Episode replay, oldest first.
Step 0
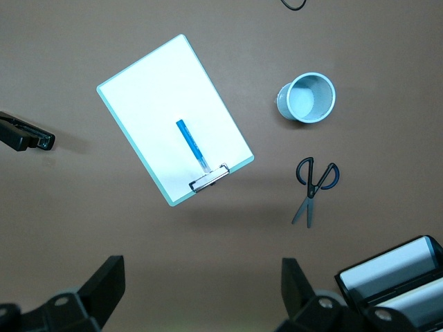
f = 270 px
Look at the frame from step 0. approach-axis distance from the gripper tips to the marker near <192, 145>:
424 millimeters
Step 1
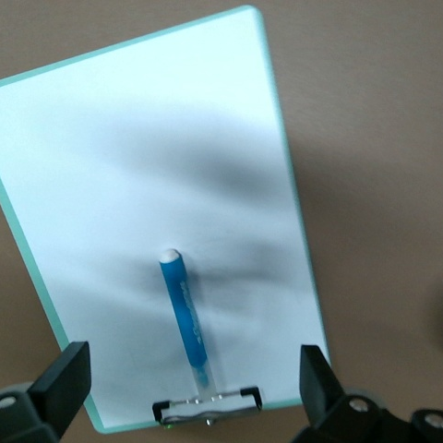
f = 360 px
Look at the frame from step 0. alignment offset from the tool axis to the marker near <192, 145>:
51 millimeters to the left, 58 millimeters up
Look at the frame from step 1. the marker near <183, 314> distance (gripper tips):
114 millimeters
